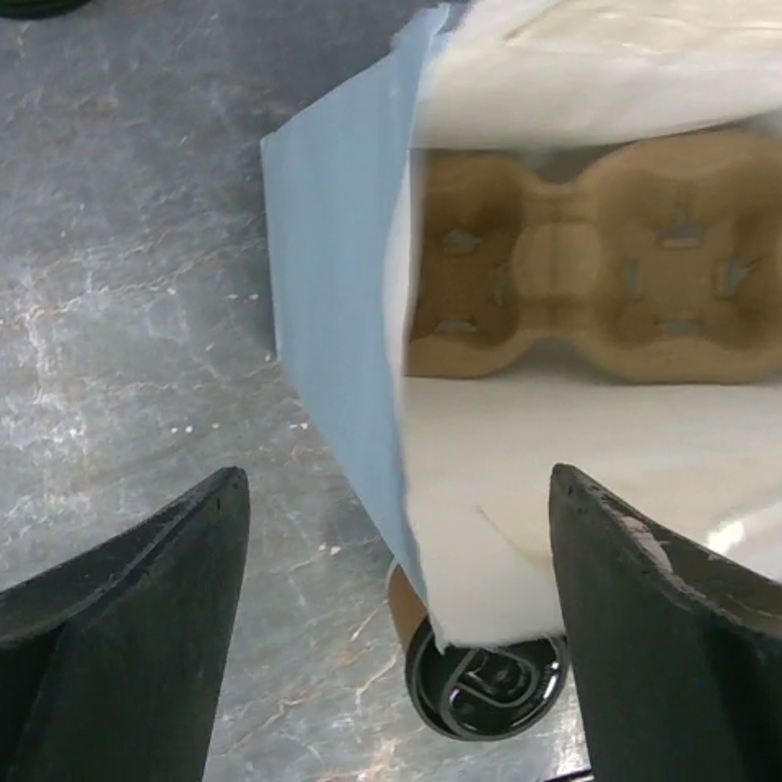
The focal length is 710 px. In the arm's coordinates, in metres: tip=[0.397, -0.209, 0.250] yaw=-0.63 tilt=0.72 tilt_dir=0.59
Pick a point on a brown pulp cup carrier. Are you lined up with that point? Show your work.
Brown pulp cup carrier: pixel (655, 261)
Spot straight below the gripper: (269, 338)
Offset right in the picture: about 0.118 m
Offset up in the picture: about 0.042 m
Picture right, in the arm's axes = (cos(yaw), sin(yaw)) = (cos(-0.63), sin(-0.63)) = (0.808, -0.589)
Picture up, in the arm's axes = (-sin(yaw), cos(yaw)) = (0.589, 0.808)
Move = offset right * picture right + offset up * picture up = 0.118 * (0.808, -0.589) + 0.042 * (0.589, 0.808) = (0.120, -0.036) m
Target = tip + move = (0.397, -0.209) + (0.120, -0.036) = (0.517, -0.245) m
Distance to move = sqrt(0.120^2 + (-0.036)^2) = 0.125 m
Lined up (within 0.02 m)? 0.125 >= 0.02, so no
